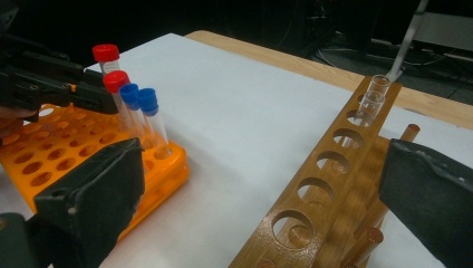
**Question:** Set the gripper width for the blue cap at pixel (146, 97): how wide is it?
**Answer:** I'd say 1.4 cm.

